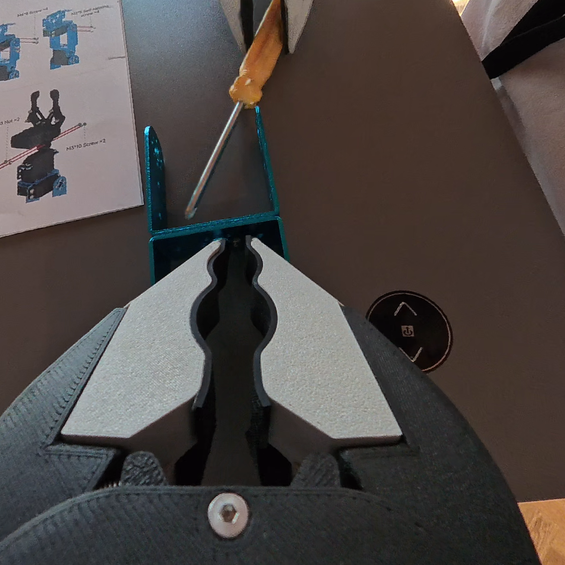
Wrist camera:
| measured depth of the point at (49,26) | 20.7 cm |
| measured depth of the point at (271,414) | 7.1 cm |
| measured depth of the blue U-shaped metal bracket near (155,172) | 15.9 cm |
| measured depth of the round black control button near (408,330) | 15.6 cm |
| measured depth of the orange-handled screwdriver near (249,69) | 17.6 cm |
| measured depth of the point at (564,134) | 17.4 cm |
